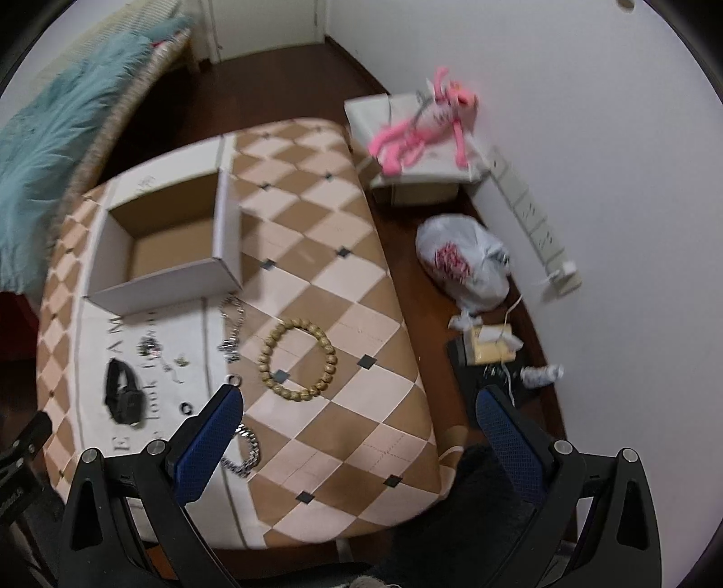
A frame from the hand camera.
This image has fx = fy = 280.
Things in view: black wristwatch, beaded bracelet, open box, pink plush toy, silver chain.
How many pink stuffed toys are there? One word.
One
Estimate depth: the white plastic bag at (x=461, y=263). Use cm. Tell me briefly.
About 62.2 cm from the camera.
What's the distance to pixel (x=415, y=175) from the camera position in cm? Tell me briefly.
Estimated at 68.6 cm.
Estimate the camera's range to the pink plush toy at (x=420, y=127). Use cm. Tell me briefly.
Roughly 69.9 cm.
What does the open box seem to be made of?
Cardboard
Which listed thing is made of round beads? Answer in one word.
Bracelet
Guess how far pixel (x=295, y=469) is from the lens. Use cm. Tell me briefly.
22.4 cm or so.
